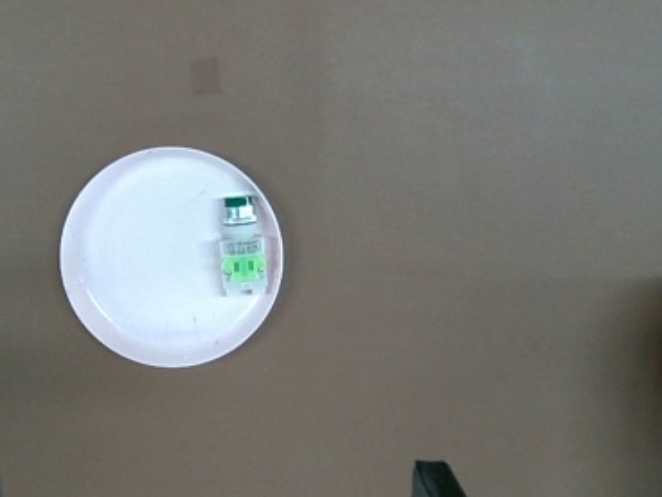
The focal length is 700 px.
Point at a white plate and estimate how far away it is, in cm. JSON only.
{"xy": [144, 224], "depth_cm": 59.0}
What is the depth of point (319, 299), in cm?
60.3
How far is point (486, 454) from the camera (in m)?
0.618
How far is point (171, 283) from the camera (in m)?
0.594
